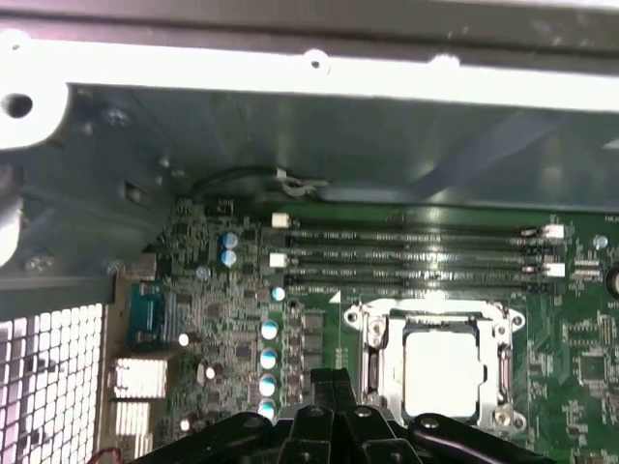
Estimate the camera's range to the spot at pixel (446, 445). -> 10.1 cm
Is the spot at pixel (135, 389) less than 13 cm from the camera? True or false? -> false
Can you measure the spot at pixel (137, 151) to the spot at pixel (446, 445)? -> 12.5 cm
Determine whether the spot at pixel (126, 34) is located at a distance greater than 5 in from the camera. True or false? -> false
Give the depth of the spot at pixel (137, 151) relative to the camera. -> 12.2 cm
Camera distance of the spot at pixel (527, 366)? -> 21.4 cm
